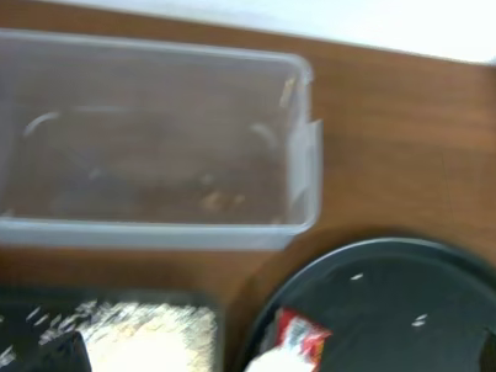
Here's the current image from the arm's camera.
Which way is the red-print wrapper at [297, 334] from the fingertips, left or right, and how far in cm? Number only. Positive means right.
+1.1
What's the fingertip-to-target distance if the target is the round tray at [409, 299] in cm? Number only.
35.9
From the fingertips, how far forward (along the gripper axis) is the red-print wrapper at [297, 334] in cm? Number only.
21.3
